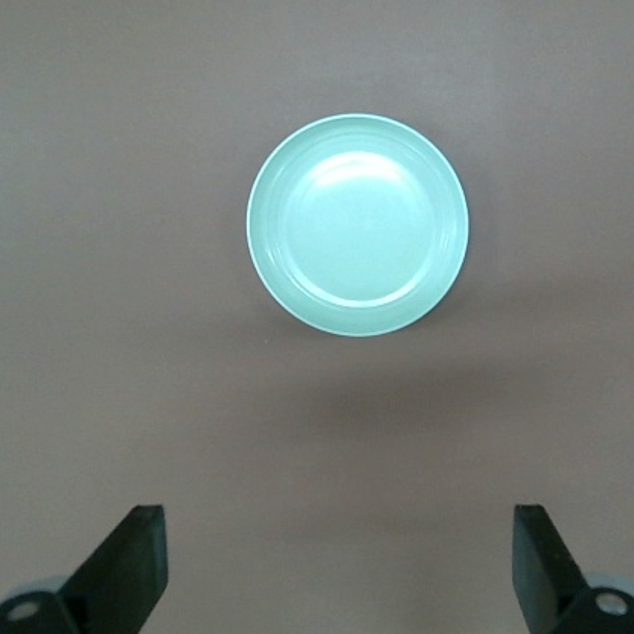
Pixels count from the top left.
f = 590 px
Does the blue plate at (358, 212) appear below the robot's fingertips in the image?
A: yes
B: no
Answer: B
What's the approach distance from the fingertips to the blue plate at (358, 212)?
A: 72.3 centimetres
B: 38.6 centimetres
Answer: B
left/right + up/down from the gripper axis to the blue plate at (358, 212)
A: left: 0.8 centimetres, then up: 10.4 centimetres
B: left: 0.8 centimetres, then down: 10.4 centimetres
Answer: A
